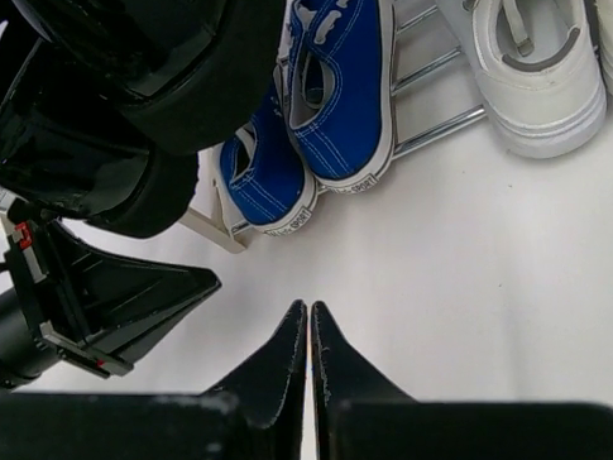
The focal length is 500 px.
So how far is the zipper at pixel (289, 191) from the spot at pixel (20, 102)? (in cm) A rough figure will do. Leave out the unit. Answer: Not found
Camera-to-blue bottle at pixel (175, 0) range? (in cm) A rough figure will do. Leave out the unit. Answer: Not visible
Pick the farther one: the spot at pixel (166, 324) or the black shoes at pixel (100, 65). Answer: spot at pixel (166, 324)
What depth would a depth sensor at the camera report for the blue sneakers at pixel (341, 77)? (in cm) A rough figure will do. Leave out the unit. Answer: 36
